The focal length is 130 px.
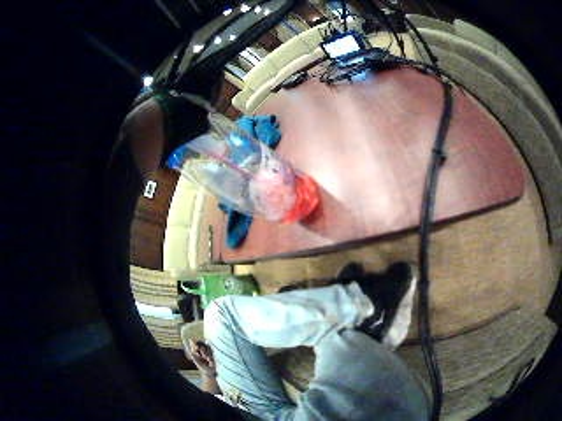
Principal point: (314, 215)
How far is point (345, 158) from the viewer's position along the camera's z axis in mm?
161

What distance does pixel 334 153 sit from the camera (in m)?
0.172

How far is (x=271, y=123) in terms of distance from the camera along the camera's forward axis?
26.7cm

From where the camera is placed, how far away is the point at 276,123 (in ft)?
0.913

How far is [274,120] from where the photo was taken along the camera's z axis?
0.926ft

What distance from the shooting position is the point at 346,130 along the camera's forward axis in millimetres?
167

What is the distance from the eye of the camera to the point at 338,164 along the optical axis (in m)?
0.165

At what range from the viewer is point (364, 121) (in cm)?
15.2
